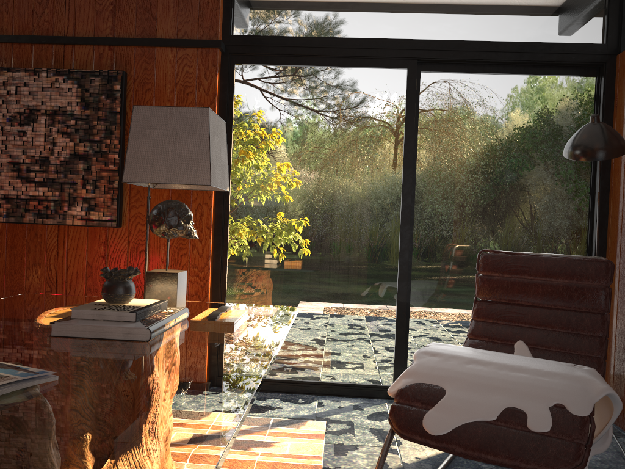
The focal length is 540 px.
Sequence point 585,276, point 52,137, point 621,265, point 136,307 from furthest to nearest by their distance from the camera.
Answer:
point 52,137 > point 621,265 > point 585,276 > point 136,307

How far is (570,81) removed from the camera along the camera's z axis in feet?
9.98

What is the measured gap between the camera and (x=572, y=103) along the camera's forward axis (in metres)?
3.04

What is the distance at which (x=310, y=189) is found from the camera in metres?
3.09

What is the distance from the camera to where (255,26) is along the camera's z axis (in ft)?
10.1

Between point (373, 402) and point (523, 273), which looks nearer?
point (523, 273)

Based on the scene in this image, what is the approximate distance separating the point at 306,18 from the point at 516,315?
1.96 metres

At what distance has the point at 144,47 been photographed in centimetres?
304

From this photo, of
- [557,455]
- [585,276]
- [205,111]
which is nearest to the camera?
[557,455]

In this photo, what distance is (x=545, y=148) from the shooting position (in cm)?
305

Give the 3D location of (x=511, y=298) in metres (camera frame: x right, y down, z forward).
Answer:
(0.93, 0.30, 2.52)

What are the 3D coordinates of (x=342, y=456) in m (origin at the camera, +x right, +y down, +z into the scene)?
(0.12, 0.94, 2.29)

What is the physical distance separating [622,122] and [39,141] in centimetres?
317

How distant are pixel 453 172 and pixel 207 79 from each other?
1487 mm

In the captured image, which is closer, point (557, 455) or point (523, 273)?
point (557, 455)

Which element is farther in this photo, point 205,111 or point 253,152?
point 253,152

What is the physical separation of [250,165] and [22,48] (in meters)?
1.45

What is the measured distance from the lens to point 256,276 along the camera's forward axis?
10.2 ft

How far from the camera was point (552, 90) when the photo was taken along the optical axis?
3.05 meters

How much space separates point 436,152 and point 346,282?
90cm

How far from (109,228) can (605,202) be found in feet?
9.09

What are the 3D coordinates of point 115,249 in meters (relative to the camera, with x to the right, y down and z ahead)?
(-1.12, 0.08, 3.07)

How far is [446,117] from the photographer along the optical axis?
3.08 metres
